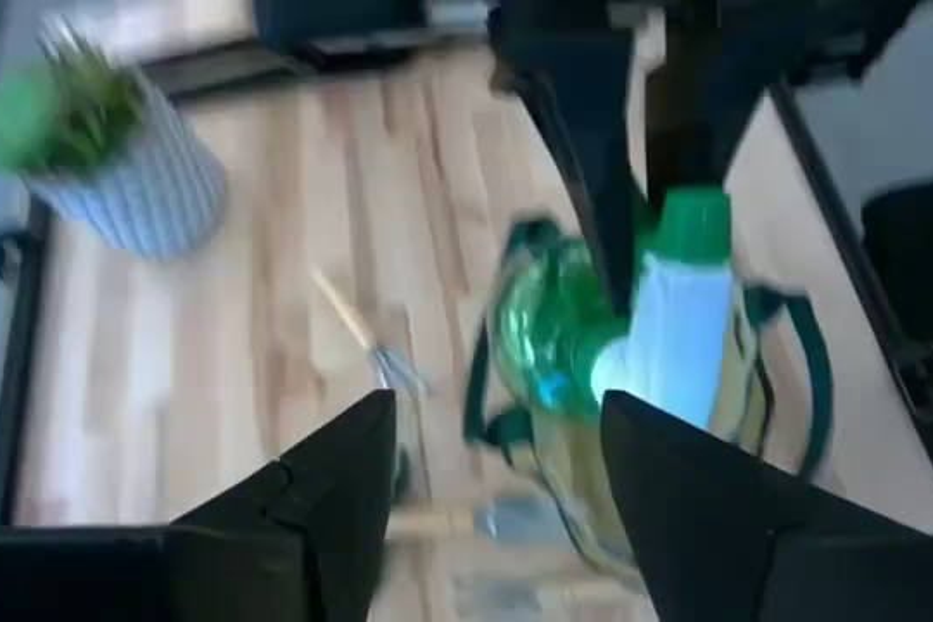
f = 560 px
Which way along the image's horizontal axis does the small green spray bottle @ [672, 303] need to go to meet the wooden-handled fork @ [363, 332]? Reply with left or right. Format: JSON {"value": "left"}
Is the wooden-handled fork @ [363, 332] closer to the camera than the small green spray bottle @ [672, 303]? Answer closer if so, farther if not. Format: JSON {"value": "farther"}
